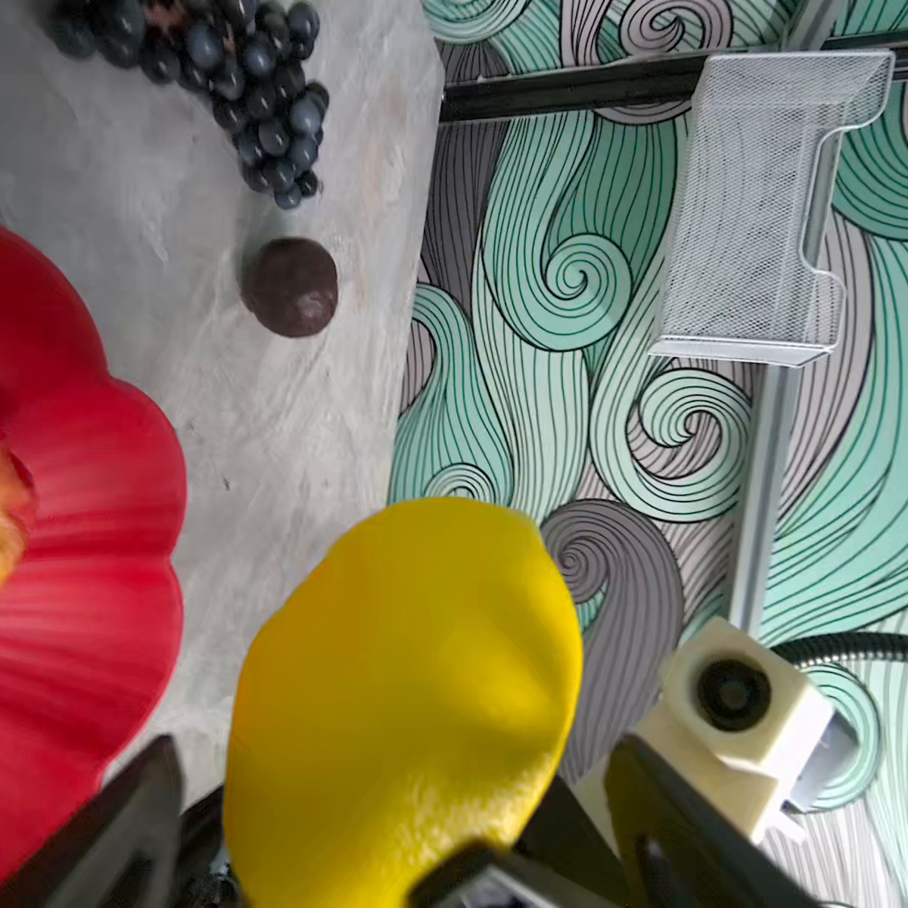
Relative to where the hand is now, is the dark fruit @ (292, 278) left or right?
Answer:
Left.
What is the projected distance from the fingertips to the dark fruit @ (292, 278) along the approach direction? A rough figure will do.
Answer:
28 centimetres.
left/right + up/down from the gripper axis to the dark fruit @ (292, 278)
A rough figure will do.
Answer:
6 centimetres left; 4 centimetres up.
